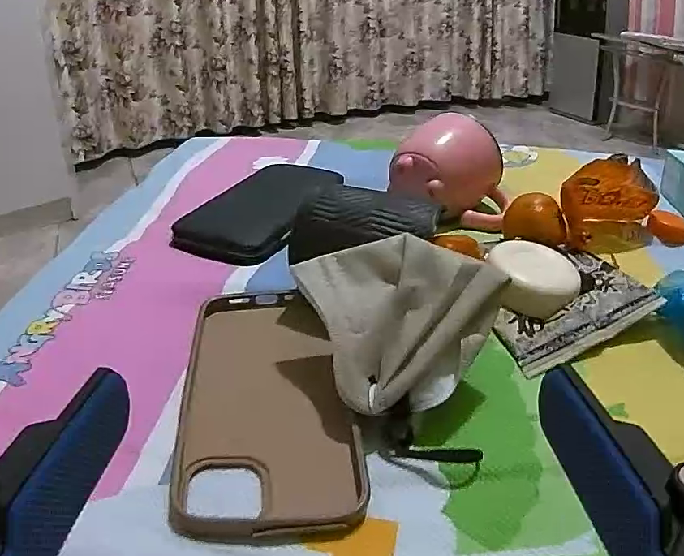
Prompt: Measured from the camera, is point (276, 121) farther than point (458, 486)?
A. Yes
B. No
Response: A

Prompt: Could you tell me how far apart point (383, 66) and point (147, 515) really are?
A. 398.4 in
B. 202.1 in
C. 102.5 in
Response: C

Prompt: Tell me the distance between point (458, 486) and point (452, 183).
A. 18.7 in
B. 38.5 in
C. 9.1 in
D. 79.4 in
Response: C

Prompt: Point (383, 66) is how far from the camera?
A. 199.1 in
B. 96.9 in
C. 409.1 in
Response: B

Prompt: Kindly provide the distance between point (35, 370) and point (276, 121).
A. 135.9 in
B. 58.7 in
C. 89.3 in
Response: C

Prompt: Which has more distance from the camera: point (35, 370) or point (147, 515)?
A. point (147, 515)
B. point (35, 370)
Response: B

